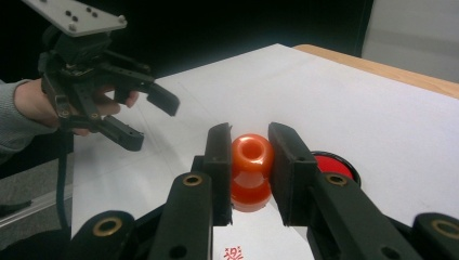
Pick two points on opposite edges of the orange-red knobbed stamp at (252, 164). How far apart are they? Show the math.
Real size ~ 3.3 cm
Opposite edges: (251, 212), (253, 135)
Size in pixels = sqrt((253 - 251)**2 + (212 - 135)**2) = 77 px
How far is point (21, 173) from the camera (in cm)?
138.0
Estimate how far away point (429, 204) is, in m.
0.206
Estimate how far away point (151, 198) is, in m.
0.246
